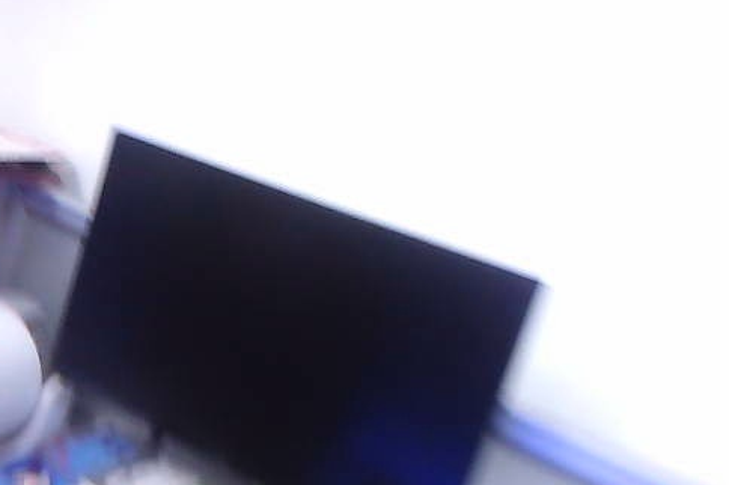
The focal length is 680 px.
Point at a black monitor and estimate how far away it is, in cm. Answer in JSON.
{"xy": [288, 360], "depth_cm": 69.7}
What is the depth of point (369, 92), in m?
0.773
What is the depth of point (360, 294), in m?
0.667
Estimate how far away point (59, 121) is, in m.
0.953
